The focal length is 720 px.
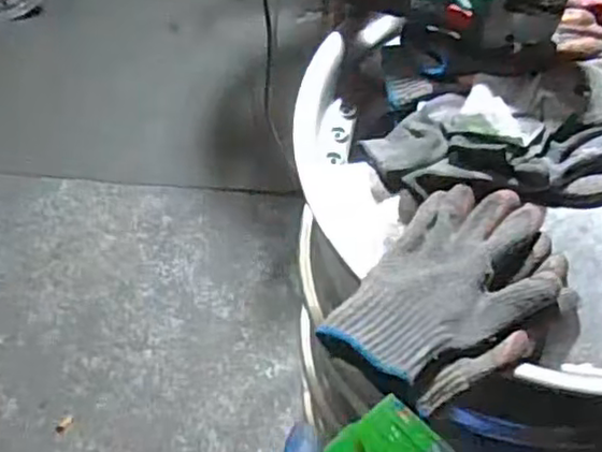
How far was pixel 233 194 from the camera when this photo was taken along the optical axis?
1622mm

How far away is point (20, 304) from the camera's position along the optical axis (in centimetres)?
147.0

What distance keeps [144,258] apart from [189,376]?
0.28m

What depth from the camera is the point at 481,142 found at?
632mm

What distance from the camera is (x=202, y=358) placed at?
141.3 cm

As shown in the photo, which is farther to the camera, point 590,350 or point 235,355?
point 235,355

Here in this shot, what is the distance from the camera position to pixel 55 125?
1751 millimetres

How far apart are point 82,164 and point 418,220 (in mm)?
1262

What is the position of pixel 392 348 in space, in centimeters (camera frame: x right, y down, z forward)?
(6.6, 8.7, 51.3)

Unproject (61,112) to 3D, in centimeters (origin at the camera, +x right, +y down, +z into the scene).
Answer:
(-57.9, -27.6, 175.6)

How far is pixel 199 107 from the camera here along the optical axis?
172.1cm

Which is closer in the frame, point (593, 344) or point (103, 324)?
point (593, 344)

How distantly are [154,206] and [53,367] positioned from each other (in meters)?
0.41

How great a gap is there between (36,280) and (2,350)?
15.4cm

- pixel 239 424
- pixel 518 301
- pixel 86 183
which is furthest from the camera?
pixel 86 183

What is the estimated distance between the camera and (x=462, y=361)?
52.7cm

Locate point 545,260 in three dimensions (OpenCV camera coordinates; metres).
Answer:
(0.200, 0.028, 0.587)

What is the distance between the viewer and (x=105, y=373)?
1396mm

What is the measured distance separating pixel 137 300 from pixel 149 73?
585mm

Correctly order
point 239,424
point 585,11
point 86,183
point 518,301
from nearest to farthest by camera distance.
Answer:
point 518,301 < point 585,11 < point 239,424 < point 86,183

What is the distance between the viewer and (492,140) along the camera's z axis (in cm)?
63.0

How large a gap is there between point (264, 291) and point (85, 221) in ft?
1.44

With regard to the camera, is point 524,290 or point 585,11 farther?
point 585,11
